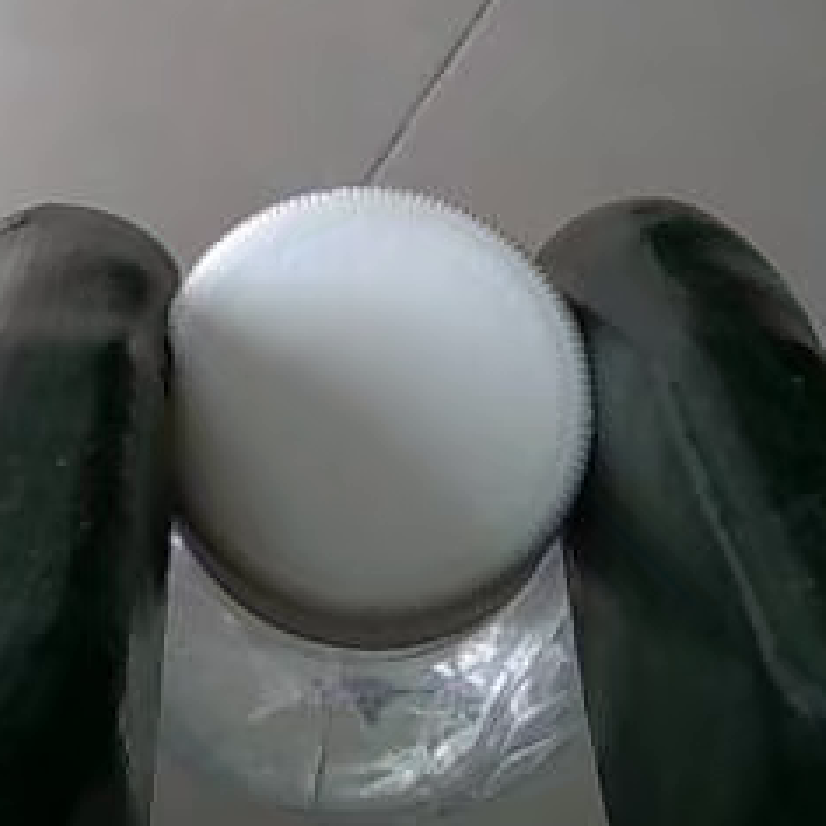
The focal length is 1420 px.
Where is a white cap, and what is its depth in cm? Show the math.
Pixel: (383, 379)
Edges: (370, 192), (398, 646)
Apparent size = sqrt((398 - 370)^2 + (646 - 192)^2) = 455 px
Real size: about 2.8 cm
Distance = focal length * real size / apparent size = 1420 * 2.8 / 455 = 8.7 cm
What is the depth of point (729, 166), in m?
0.618
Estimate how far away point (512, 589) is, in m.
0.083
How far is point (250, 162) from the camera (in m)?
0.645
